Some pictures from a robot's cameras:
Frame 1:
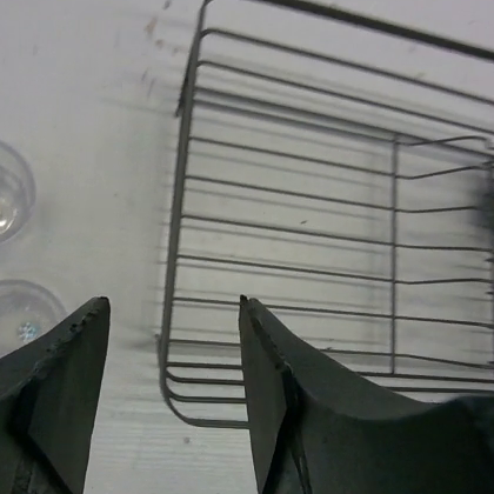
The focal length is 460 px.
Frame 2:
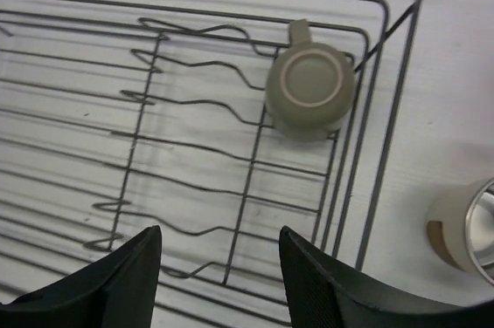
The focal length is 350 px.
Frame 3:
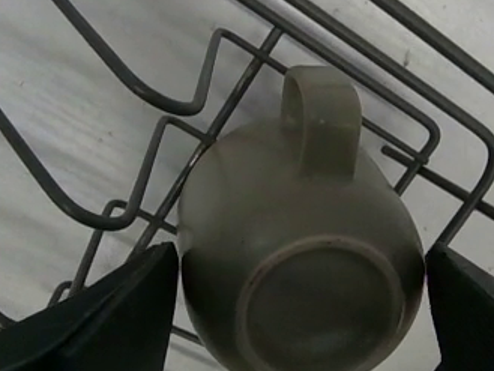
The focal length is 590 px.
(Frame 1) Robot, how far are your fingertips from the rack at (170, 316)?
approx. 19.0 centimeters
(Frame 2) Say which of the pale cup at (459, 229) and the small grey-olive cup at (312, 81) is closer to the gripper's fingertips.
the small grey-olive cup
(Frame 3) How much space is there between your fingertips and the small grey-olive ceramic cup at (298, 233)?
approx. 3.5 centimeters
